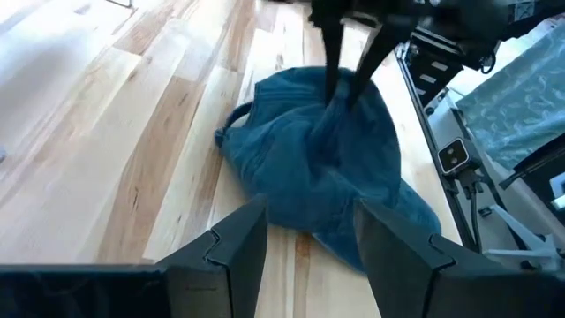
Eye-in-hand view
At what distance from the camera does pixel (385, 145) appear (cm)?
I'd say 28.5 centimeters.
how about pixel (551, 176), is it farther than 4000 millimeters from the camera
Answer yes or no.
no
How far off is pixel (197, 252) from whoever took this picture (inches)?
Somewhere near 2.5 inches.
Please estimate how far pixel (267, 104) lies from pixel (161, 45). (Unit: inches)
I'd say 8.2 inches.
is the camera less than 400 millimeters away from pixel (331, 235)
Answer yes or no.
yes
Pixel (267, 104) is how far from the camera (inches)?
11.8 inches.
